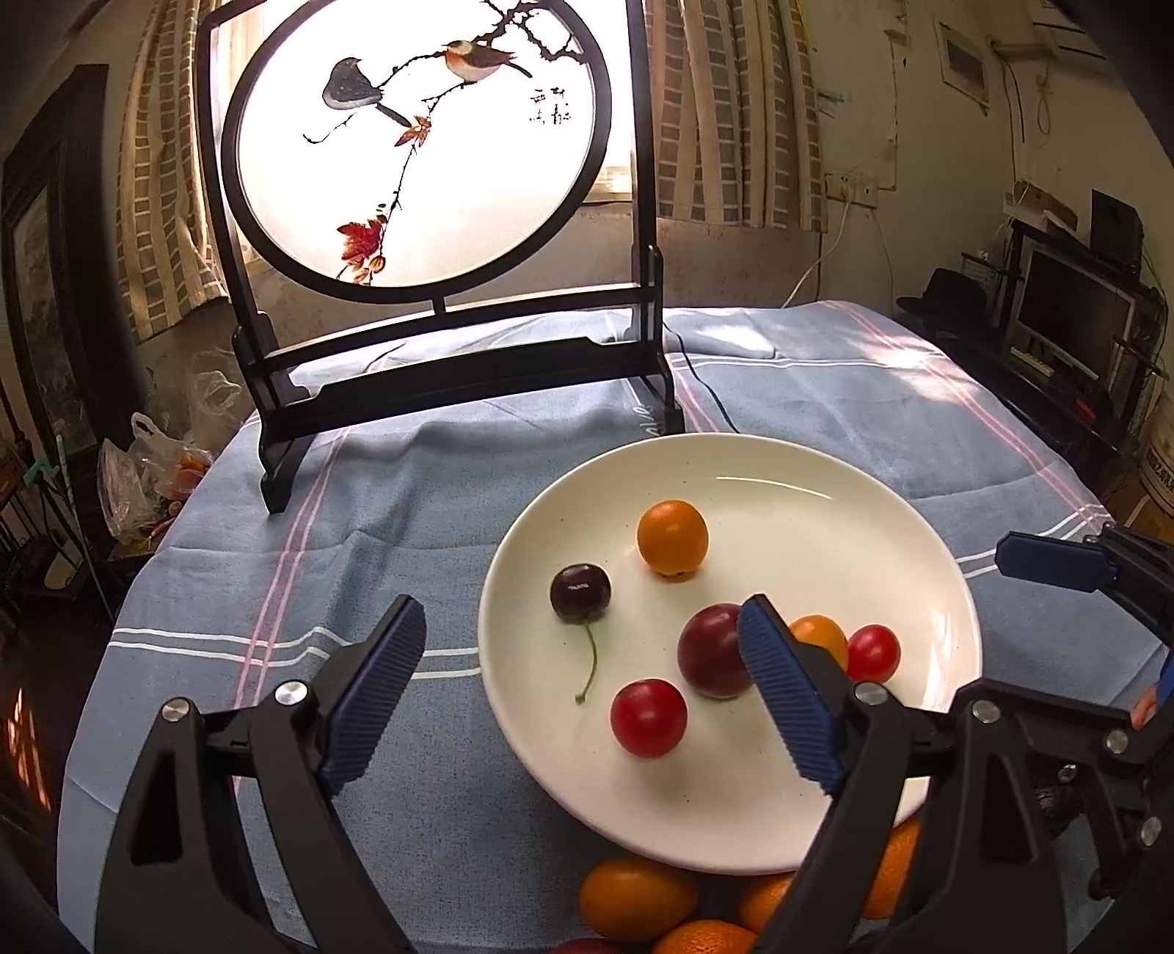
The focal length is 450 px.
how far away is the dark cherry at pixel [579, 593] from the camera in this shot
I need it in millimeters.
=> Somewhere near 210 mm.
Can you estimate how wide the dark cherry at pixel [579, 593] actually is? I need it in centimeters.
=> Looks like 3.0 cm.
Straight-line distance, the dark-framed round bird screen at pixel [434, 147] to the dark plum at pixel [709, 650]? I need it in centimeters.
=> Roughly 35.8 cm in a straight line.
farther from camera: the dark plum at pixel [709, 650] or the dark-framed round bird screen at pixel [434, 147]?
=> The dark-framed round bird screen sits farther back.
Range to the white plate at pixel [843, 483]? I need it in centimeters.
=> Roughly 25.7 cm from the viewpoint.
